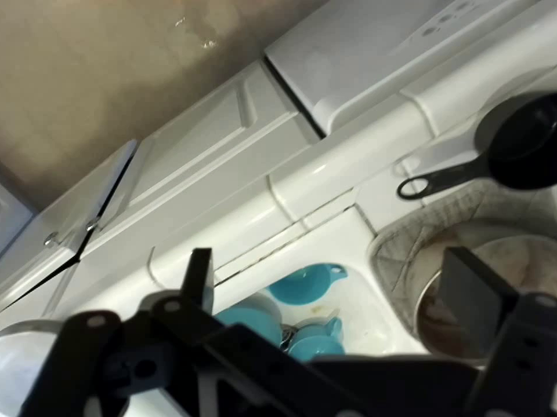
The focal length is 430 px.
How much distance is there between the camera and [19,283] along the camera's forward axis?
67.2 centimetres

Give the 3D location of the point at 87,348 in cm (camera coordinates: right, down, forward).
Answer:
(-4.4, 3.2, 9.4)

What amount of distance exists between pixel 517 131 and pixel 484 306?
357mm

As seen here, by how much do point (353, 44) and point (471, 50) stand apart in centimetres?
28.5

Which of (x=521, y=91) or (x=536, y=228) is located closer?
(x=521, y=91)

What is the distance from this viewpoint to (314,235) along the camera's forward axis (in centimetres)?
45.3

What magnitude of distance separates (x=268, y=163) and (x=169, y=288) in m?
0.19

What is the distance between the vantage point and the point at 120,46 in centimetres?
121.6

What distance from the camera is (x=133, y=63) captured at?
4.072ft

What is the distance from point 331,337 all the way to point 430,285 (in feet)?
1.01

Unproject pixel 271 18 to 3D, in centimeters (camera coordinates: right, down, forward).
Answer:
(-2.3, -55.1, 123.5)

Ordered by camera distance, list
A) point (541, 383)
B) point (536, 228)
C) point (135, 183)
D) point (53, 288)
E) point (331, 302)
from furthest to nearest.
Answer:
1. point (135, 183)
2. point (331, 302)
3. point (53, 288)
4. point (536, 228)
5. point (541, 383)

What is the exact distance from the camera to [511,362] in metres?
0.09

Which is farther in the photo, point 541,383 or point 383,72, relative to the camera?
point 383,72

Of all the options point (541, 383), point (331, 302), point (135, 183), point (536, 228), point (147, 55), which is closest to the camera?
point (541, 383)

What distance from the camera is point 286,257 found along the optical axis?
0.46 m

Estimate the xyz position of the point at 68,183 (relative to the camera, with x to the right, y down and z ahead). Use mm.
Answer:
(-702, -82, 1378)

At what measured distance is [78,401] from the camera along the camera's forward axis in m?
0.08

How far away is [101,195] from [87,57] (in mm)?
557

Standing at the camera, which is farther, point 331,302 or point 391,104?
point 331,302

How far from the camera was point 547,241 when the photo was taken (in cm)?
44.4

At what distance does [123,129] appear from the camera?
132.3 centimetres

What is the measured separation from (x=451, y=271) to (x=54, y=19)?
1.34 m
